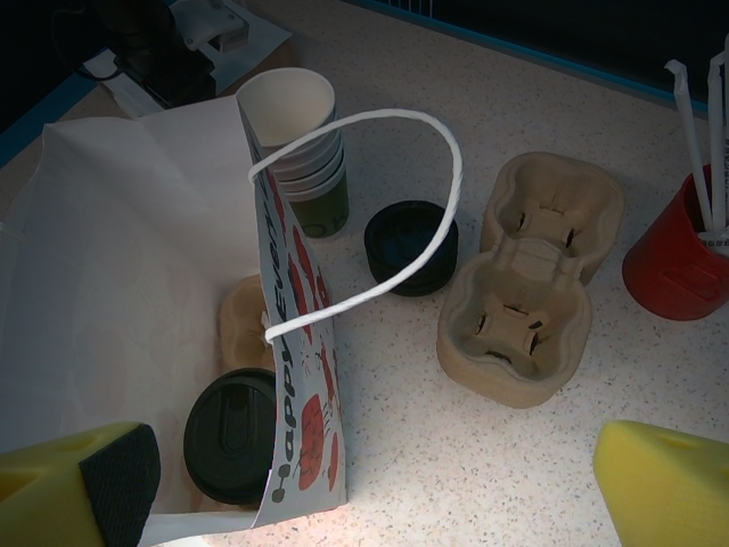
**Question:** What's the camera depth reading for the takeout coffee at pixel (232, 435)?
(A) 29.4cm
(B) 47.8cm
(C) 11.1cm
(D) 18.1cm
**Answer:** (A) 29.4cm

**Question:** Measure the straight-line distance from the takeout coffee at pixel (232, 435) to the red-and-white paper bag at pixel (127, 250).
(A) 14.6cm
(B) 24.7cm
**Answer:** (A) 14.6cm

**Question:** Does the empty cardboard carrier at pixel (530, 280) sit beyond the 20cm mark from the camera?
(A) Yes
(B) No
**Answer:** (A) Yes

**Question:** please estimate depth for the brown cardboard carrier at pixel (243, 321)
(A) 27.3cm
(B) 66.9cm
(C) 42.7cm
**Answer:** (C) 42.7cm

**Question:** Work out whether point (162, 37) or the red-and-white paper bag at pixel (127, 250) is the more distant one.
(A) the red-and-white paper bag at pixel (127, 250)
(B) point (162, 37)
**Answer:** (B) point (162, 37)

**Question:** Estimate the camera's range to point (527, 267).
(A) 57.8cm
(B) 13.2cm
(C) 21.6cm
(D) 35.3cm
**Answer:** (D) 35.3cm

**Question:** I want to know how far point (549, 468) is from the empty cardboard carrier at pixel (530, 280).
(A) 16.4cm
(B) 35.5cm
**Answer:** (A) 16.4cm

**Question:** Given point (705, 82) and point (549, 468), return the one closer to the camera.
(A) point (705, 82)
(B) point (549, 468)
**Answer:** (B) point (549, 468)

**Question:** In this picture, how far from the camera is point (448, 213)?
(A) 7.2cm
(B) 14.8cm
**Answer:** (B) 14.8cm

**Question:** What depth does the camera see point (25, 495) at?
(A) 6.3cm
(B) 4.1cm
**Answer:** (A) 6.3cm

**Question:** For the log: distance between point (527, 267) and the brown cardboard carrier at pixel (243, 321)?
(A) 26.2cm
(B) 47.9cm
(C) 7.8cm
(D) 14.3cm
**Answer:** (A) 26.2cm

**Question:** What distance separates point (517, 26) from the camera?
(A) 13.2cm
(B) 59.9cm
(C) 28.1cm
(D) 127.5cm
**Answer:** (B) 59.9cm

